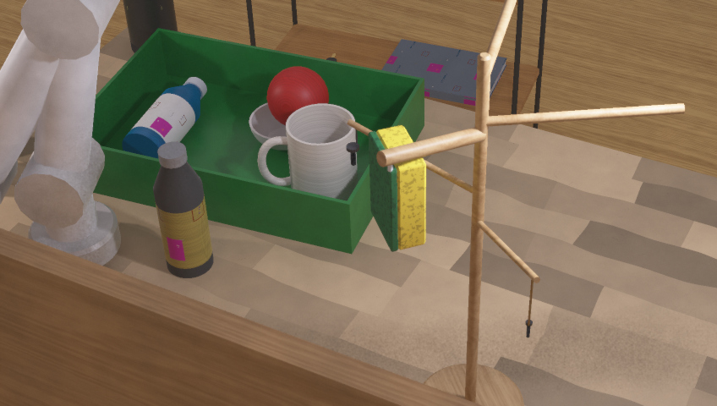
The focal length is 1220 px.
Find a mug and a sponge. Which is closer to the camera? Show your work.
Mug: pixel (316, 160), depth: about 139.9 cm
Sponge: pixel (397, 192), depth: about 97.0 cm
Compare the depths: 97.0 < 139.9
Closer: sponge
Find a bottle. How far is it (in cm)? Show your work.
Position in the image: (166, 118)
Edge pixels: (152, 106), (185, 134)
Size in the image = sqrt((185 - 152)^2 + (134 - 106)^2) = 43 px
Physical size: about 5.4 cm
Depth = focal length * physical size / size in the image = 1220 * 5.4 / 43 = 153.2 cm
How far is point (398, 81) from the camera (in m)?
1.550
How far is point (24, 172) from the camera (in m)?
1.326
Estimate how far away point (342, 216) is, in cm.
137.1
